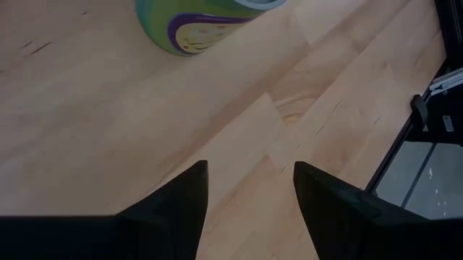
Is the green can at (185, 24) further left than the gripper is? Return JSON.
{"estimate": true}
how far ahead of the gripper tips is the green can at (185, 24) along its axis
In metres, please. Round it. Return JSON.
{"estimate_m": 0.04}
